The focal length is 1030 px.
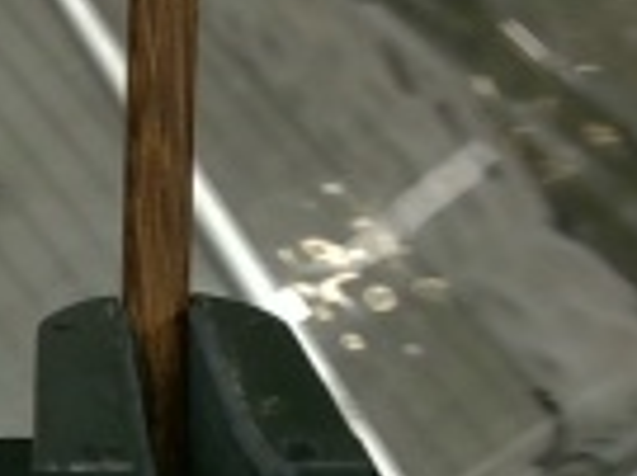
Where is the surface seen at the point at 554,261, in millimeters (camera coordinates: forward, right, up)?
(255, 52, -6)

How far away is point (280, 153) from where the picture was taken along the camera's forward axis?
0.255m

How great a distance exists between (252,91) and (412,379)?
81 mm

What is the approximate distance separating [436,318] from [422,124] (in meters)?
0.048

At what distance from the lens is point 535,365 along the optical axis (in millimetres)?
245

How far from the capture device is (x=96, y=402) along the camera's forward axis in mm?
84

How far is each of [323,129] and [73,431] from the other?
182 millimetres

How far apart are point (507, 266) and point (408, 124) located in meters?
0.041

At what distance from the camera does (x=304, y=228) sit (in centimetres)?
24.8

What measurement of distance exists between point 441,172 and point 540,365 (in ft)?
0.165

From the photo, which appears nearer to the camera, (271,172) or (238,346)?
(238,346)

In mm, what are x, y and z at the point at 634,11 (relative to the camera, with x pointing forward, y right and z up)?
(216, 57, 42)

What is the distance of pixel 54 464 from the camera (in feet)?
0.244

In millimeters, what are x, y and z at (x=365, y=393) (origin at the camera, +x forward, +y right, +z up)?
(233, 10, -35)

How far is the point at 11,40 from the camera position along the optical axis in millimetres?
256

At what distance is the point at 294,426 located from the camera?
0.266ft

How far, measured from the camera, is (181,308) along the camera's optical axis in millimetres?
101

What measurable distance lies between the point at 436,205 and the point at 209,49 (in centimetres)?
6.8

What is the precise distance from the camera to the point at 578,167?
0.829 ft

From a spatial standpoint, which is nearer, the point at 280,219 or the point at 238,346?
the point at 238,346

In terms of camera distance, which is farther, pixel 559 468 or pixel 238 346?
pixel 559 468
